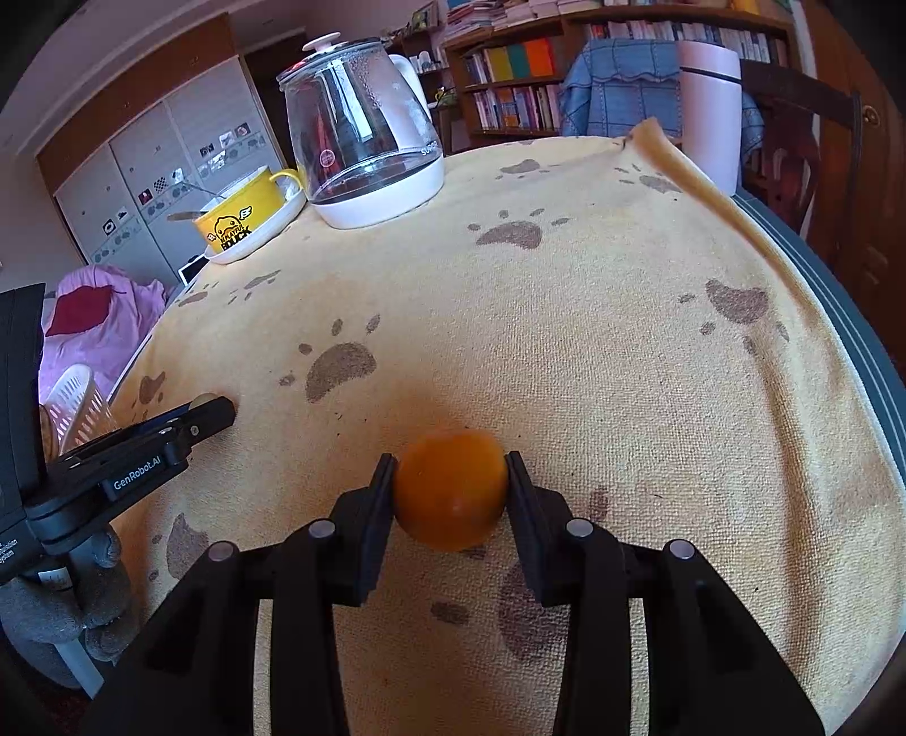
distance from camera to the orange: 9.8cm
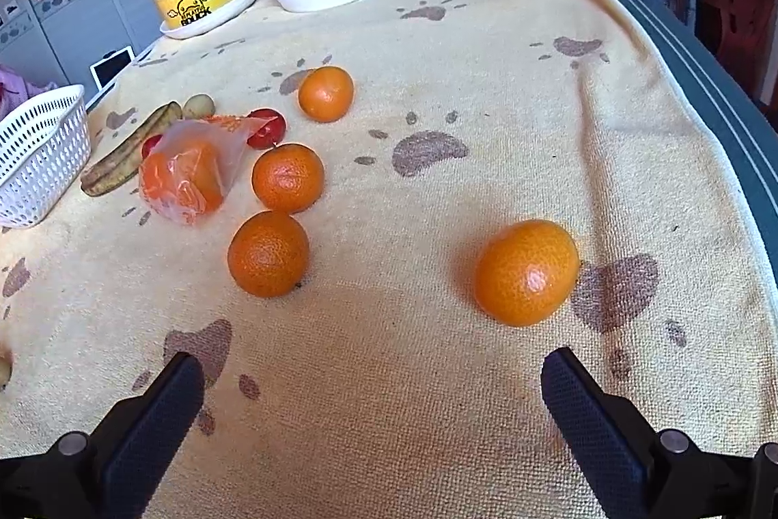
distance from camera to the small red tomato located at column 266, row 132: 27.2cm
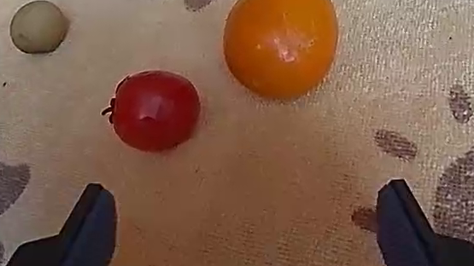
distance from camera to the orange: 16.3cm
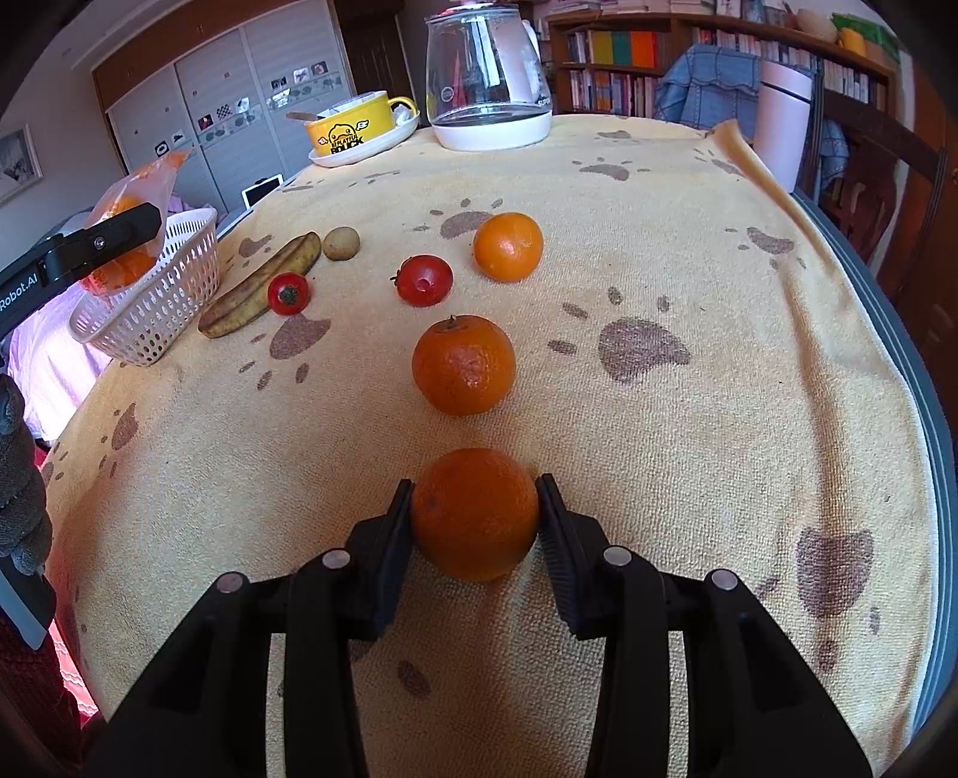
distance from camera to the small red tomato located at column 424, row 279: 18.2cm
